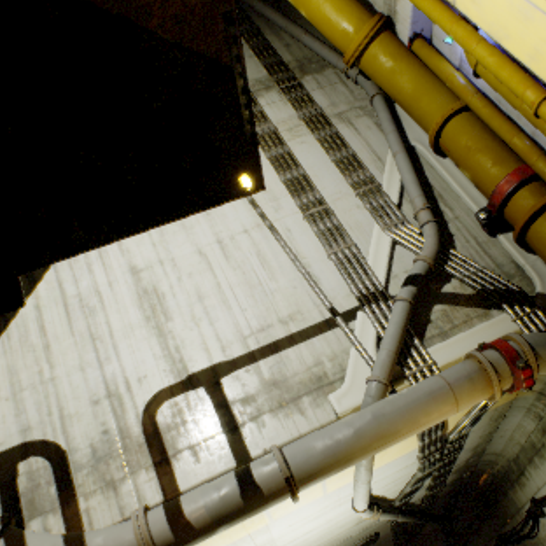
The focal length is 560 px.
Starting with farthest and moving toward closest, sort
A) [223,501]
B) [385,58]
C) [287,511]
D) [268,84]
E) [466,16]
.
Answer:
1. [268,84]
2. [385,58]
3. [287,511]
4. [466,16]
5. [223,501]

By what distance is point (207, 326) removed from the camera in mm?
7572

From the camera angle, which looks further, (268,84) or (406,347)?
(268,84)

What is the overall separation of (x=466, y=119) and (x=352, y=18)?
244 cm

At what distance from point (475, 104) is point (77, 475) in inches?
279

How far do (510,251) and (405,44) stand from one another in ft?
12.6

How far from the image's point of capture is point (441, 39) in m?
8.83

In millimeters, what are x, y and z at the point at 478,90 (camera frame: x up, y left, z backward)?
(2765, -3152, -8353)

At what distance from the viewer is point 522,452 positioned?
10.1m

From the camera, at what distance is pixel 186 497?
223 inches

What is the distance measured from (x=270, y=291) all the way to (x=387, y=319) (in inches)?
66.2

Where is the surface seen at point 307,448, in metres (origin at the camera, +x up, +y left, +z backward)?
(-1.85, -0.38, -5.78)

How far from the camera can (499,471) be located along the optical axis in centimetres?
1138

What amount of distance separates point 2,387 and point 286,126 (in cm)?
595

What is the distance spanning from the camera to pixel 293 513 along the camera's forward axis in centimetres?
827

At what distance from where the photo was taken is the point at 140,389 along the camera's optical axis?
711 centimetres

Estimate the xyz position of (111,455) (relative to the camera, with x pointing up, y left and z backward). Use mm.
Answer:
(-2123, 1824, -6615)

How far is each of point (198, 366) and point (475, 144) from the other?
5.00m

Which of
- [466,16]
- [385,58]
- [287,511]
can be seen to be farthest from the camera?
[385,58]

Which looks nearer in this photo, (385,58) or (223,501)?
(223,501)

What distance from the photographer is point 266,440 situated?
21.3 ft

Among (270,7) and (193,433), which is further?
(270,7)

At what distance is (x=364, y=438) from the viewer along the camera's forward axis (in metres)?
5.79
